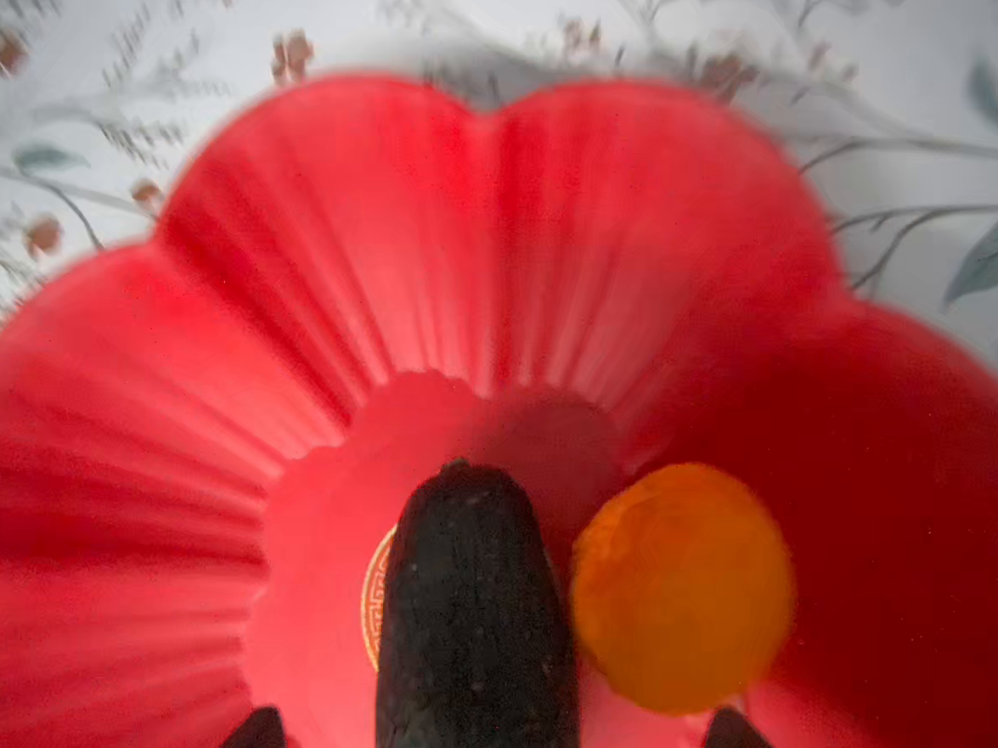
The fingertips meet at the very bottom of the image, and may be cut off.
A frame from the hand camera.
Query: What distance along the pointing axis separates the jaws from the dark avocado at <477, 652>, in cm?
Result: The dark avocado at <477, 652>: 2.4 centimeters.
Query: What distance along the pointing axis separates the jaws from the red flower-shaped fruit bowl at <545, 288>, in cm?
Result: The red flower-shaped fruit bowl at <545, 288>: 9.3 centimeters.
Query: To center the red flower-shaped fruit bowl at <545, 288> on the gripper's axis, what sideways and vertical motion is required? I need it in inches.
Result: Move 0.6 inches to the right and 1.8 inches up.
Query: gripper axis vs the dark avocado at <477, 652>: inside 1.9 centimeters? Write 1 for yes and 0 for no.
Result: 1
